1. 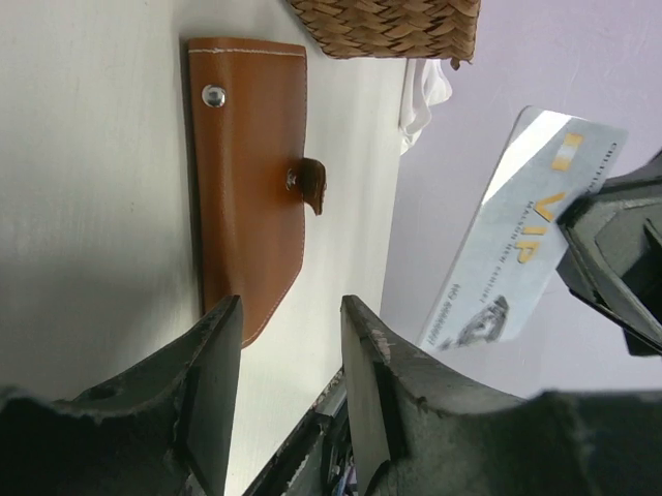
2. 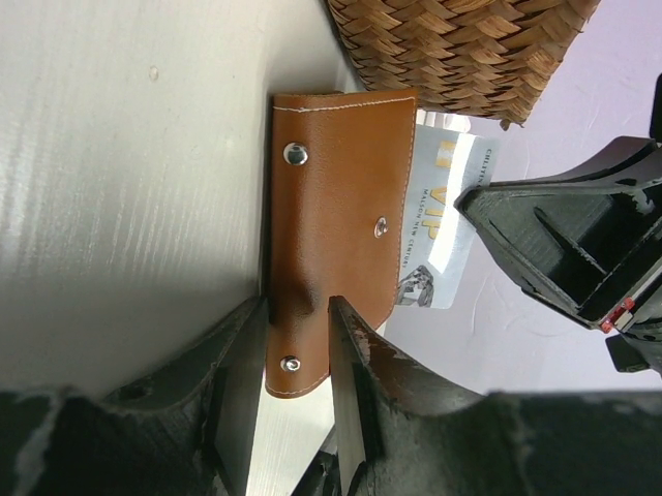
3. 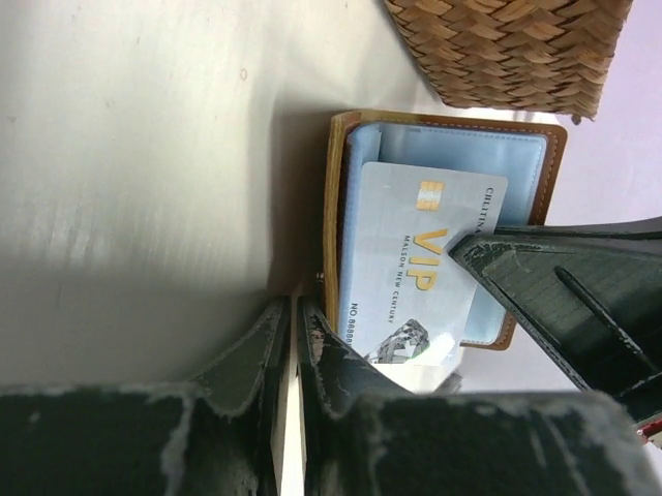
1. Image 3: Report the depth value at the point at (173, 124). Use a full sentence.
The camera sees the point at (173, 124) at a depth of 92 mm.
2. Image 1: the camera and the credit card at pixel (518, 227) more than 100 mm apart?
Yes.
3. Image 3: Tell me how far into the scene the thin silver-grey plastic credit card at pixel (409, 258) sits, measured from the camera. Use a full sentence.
Along the camera's viewing axis, the thin silver-grey plastic credit card at pixel (409, 258) is 173 mm out.
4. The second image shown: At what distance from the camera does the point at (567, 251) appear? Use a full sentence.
In camera coordinates, the point at (567, 251) has a depth of 233 mm.
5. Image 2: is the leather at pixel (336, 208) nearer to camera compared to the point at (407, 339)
Yes.
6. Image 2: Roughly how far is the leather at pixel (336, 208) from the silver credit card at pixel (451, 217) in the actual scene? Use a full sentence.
distance from the leather at pixel (336, 208) to the silver credit card at pixel (451, 217) is roughly 88 mm
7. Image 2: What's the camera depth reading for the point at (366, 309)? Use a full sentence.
The depth of the point at (366, 309) is 181 mm.
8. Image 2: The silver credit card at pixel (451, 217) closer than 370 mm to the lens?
Yes.
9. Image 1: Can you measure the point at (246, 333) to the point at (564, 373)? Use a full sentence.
Going straight from the point at (246, 333) to the point at (564, 373) covers 710 mm.
